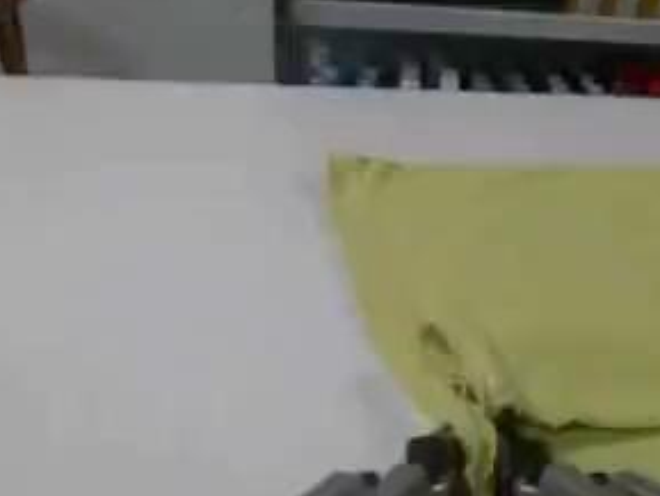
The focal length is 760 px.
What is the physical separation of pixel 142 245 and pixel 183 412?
0.11 metres

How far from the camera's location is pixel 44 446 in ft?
0.70

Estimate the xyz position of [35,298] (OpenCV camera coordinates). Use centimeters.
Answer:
(-10.2, 1.8, 27.9)

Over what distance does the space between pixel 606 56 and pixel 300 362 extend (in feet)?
4.05

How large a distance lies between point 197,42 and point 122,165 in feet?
5.00

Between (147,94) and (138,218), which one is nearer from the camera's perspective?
(138,218)

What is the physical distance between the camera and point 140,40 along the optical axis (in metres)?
1.83

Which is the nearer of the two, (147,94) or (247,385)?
(247,385)

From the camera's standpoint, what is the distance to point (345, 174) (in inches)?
14.65

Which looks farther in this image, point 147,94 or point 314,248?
point 147,94

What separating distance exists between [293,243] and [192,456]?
0.12 metres

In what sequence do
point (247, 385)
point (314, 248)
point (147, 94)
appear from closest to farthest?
point (247, 385) → point (314, 248) → point (147, 94)

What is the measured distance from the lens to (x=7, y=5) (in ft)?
4.27

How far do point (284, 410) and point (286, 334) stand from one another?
0.04 meters

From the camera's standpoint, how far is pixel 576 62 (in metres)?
1.29

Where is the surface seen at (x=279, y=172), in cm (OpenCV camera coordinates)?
(-2.3, -3.7, 37.8)

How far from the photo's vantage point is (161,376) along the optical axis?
24.1 cm

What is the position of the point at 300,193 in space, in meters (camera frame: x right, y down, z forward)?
(-0.012, -0.025, 0.360)

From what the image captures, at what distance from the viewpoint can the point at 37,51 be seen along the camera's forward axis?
6.077 feet

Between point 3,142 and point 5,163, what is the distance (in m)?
0.03

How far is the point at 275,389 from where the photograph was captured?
23.6 cm

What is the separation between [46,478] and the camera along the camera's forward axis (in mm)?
204

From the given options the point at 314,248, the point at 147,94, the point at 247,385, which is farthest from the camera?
the point at 147,94
